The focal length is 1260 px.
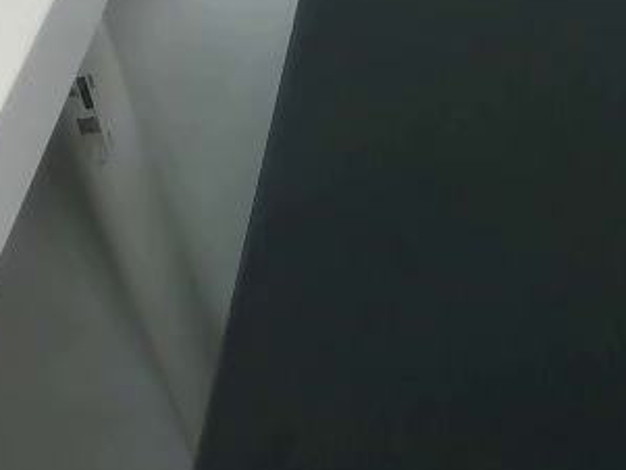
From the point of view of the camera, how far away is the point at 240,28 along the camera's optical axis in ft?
2.344

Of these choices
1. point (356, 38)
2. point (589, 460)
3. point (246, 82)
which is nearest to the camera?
point (589, 460)

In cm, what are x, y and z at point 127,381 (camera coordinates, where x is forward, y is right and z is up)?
(85.1, -12.0, -9.5)

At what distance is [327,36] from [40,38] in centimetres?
13.6

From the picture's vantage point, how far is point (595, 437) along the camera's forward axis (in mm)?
387

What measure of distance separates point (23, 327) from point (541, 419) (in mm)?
493

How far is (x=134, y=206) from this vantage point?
75.2 centimetres

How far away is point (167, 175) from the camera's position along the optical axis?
0.793 meters

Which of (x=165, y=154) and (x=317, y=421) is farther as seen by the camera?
(x=165, y=154)

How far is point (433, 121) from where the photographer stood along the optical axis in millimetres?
522

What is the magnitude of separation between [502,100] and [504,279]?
4.30 inches

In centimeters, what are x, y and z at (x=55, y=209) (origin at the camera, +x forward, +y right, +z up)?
(75.2, -14.8, 1.6)

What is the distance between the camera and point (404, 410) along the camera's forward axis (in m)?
0.408

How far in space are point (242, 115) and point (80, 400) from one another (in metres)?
0.237

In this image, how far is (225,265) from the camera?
838 mm

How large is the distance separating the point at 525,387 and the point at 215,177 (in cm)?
41.5

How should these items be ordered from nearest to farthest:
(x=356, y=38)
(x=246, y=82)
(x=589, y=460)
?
(x=589, y=460) < (x=356, y=38) < (x=246, y=82)

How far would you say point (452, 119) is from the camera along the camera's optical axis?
0.521m

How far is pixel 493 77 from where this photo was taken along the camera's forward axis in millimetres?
538

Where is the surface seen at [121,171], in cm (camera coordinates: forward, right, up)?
(73.5, -10.8, 3.7)

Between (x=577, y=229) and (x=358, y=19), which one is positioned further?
(x=358, y=19)

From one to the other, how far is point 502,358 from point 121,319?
43.4 cm
